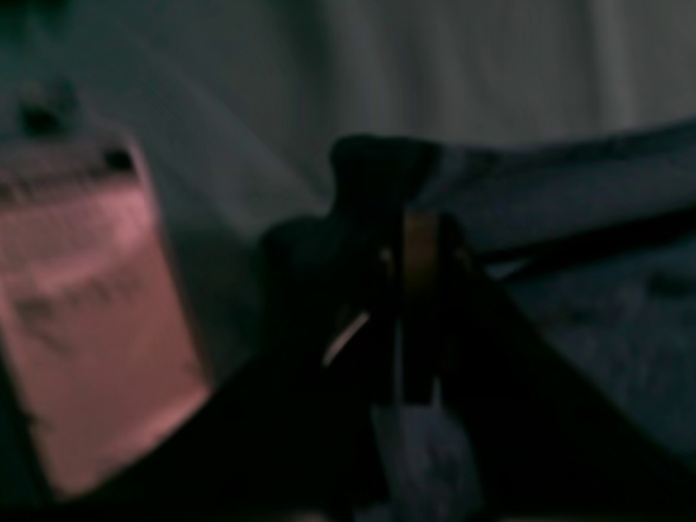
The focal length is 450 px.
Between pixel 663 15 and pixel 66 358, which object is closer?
pixel 66 358

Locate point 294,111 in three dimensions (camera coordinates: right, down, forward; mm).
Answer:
(-19, -55, 172)

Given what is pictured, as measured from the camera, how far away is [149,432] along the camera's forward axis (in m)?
0.152

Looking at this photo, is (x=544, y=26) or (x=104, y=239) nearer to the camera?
(x=104, y=239)

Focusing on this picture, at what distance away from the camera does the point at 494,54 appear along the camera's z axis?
18.7 centimetres

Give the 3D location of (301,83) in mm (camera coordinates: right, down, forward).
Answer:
(-16, -66, 173)

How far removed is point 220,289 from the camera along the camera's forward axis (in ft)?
0.554

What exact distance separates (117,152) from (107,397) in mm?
74

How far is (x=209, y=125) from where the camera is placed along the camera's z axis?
167 mm

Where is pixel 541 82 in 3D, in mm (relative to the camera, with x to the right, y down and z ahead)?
(87, -80, 192)

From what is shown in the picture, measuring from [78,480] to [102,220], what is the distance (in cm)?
7.9

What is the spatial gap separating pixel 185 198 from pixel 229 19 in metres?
0.065

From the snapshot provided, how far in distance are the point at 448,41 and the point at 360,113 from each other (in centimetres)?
5.0

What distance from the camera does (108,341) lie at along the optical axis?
5.79 inches

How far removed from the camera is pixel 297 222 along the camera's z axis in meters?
0.173

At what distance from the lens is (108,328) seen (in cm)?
14.7

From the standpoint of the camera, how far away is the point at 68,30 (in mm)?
159

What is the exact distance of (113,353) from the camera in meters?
0.148

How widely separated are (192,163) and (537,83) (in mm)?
147

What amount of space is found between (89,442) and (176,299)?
0.163 feet
